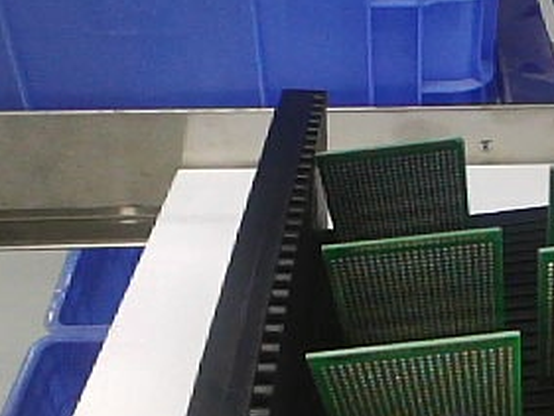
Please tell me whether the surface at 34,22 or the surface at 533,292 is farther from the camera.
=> The surface at 34,22, by depth.
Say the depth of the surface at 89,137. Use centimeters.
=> Approximately 59.9 centimetres.
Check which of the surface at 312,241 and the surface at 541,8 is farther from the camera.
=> Looks like the surface at 541,8.
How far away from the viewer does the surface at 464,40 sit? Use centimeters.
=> Maybe 55.7 centimetres.
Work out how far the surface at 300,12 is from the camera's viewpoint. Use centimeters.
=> Roughly 55.3 centimetres.
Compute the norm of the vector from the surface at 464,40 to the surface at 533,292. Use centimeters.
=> About 21.4 centimetres, straight-line.
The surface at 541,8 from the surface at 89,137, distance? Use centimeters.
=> ~34.0 centimetres
